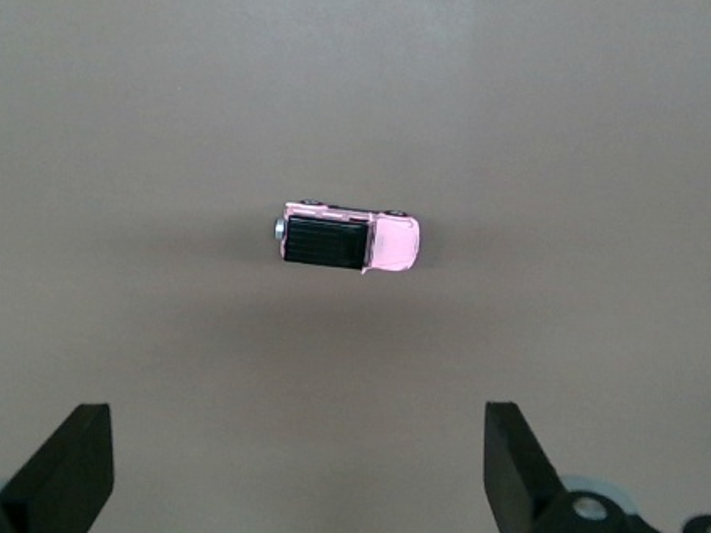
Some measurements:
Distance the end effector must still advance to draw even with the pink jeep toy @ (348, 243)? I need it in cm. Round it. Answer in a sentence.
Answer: To be level with the pink jeep toy @ (348, 243), the gripper must still advance 39 centimetres.
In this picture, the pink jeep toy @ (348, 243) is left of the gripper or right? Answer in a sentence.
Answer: In this image, the pink jeep toy @ (348, 243) sits on the gripper's right.
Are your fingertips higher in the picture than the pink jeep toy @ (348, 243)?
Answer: No.
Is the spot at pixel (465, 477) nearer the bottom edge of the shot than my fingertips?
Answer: Yes.
